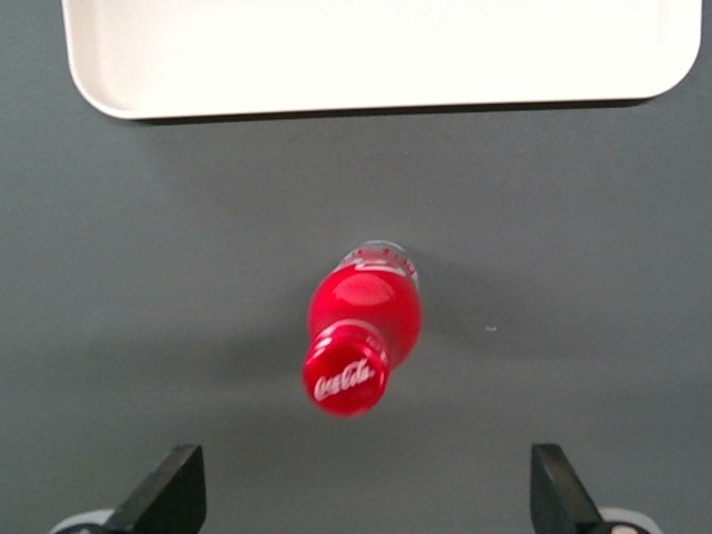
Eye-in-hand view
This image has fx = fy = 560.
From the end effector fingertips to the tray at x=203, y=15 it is 296 millimetres.
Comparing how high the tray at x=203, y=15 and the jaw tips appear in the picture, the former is higher.
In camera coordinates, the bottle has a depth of 216 millimetres.
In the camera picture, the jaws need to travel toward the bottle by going up.
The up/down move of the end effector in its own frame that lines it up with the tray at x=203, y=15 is 181 millimetres up.
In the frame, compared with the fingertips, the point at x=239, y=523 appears lower.
